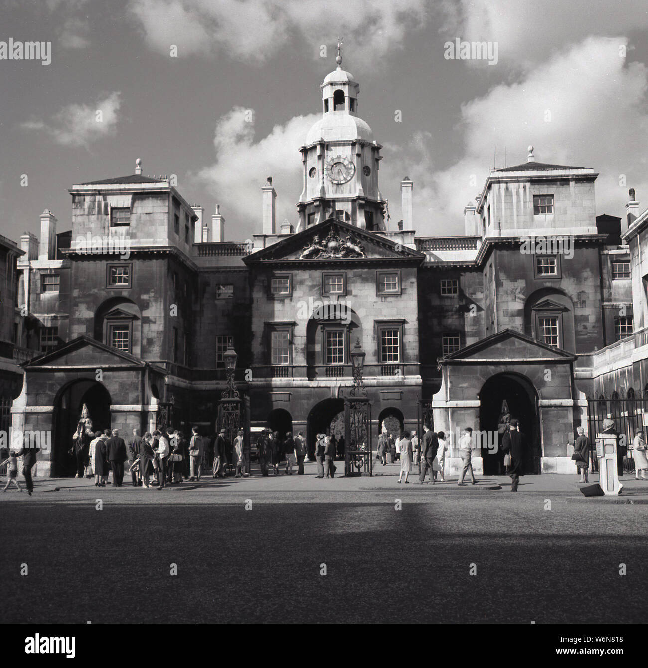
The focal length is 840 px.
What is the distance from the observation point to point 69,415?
37.8m

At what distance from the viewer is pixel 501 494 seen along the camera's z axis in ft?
67.7

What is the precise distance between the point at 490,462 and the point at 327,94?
35031 mm

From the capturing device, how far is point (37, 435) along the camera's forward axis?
3044 centimetres

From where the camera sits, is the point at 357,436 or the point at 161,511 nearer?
the point at 161,511

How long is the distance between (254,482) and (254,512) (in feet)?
37.3

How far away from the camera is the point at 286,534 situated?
1236cm

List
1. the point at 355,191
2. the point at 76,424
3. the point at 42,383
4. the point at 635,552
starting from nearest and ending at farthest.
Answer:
the point at 635,552, the point at 42,383, the point at 76,424, the point at 355,191

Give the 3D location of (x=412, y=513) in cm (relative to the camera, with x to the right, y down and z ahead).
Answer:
(166, 336, 1573)

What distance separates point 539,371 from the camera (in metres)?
29.9

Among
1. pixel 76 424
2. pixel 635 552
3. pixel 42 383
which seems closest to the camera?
pixel 635 552

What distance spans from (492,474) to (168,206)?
24.2 metres

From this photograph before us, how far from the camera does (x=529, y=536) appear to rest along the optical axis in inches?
466

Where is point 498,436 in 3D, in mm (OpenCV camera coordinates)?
(6211, 3659, 29812)

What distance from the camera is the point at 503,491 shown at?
72.1ft

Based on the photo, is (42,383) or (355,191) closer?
(42,383)

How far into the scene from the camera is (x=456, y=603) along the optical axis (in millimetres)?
7332

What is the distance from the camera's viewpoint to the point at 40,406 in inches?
1212

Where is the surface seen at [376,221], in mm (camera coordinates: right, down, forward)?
(3523, -7531, 56188)

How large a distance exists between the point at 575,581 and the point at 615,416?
2486cm

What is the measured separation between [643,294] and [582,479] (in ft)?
44.0

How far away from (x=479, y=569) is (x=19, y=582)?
15.7ft

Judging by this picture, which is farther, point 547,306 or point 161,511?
point 547,306
